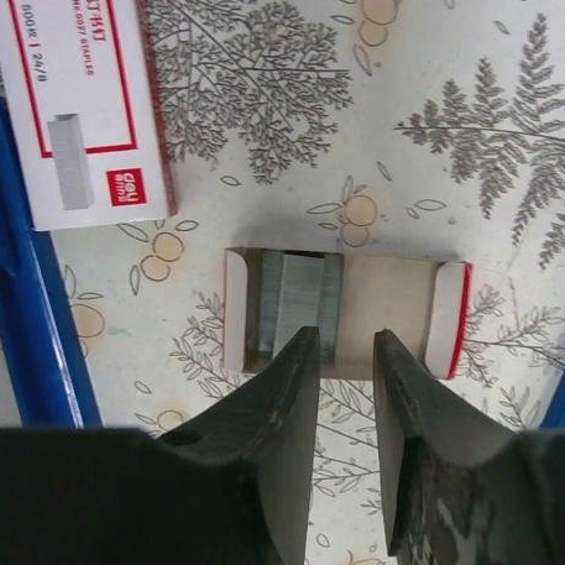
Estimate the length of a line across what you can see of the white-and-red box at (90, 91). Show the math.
Actual size ≈ 3.9 cm
Edge pixels: (9, 106), (150, 80)
Size in the image = √((150 − 9)² + (106 − 80)²) = 143 px
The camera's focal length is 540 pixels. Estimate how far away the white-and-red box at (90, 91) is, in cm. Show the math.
Distance from the camera = focal length × actual size ÷ size in the image = 540 × 3.9 ÷ 143 = 14.7 cm
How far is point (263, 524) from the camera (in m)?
0.060
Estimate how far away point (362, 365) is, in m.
0.173
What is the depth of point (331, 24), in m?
0.156
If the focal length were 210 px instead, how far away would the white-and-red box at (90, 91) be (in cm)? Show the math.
Distance from the camera = focal length × actual size ÷ size in the image = 210 × 3.9 ÷ 143 = 5.7 cm
